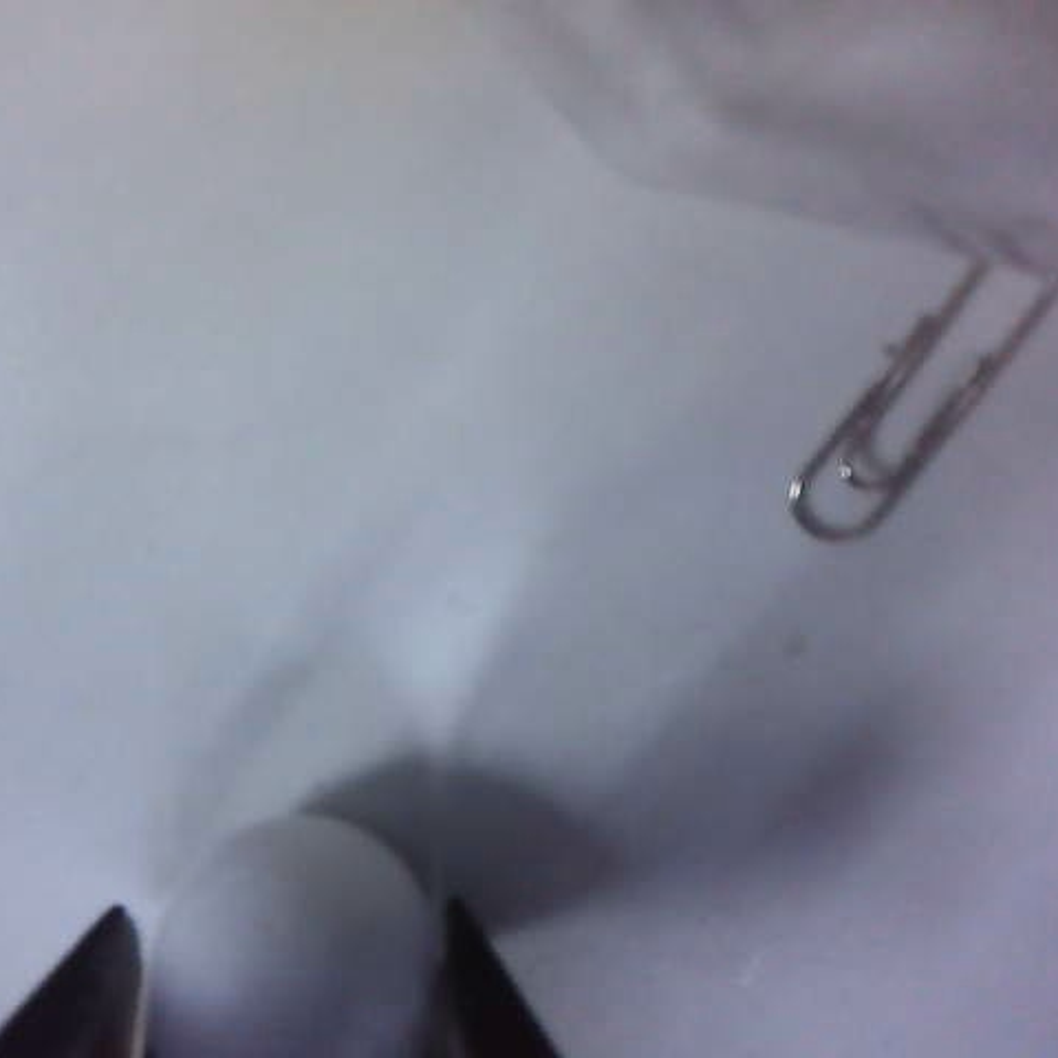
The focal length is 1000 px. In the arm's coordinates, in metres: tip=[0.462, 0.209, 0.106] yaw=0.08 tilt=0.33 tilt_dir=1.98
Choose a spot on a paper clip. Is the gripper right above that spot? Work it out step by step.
Paper clip: at (907, 422)
Going straight down, the gripper lands at: (295, 915)
Error right in the picture ~ 0.053 m
Error up in the picture ~ 0.047 m
Picture right, in the arm's axes = (cos(yaw), sin(yaw)) = (cos(0.08), sin(0.08)) = (0.997, 0.080)
Picture up, in the arm's axes = (-sin(yaw), cos(yaw)) = (-0.080, 0.997)
Move = error right * picture right + error up * picture up = 0.053 * (0.997, 0.080) + 0.047 * (-0.080, 0.997) = (0.049, 0.051) m
Target = tip + move = (0.462, 0.209) + (0.049, 0.051) = (0.511, 0.260) m
Length of the move = sqrt(0.049**2 + 0.051**2) = 0.071 m
Lined up (within 0.02 m)? 0.071 >= 0.02, so no
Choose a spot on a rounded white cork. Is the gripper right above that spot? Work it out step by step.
Rounded white cork: at (300, 937)
Going straight down, the gripper lands at: (295, 915)
Error right in the picture ~ 0.002 m
Error up in the picture ~ 0.004 m
Picture right, in the arm's axes = (cos(yaw), sin(yaw)) = (cos(0.08), sin(0.08)) = (0.997, 0.080)
Picture up, in the arm's axes = (-sin(yaw), cos(yaw)) = (-0.080, 0.997)
Move = error right * picture right + error up * picture up = 0.002 * (0.997, 0.080) + 0.004 * (-0.080, 0.997) = (0.002, 0.004) m
Target = tip + move = (0.462, 0.209) + (0.002, 0.004) = (0.464, 0.213) m
Length of the move = sqrt(0.002**2 + 0.004**2) = 0.004 m
Lined up (within 0.02 m)? 0.004 < 0.02, so yes
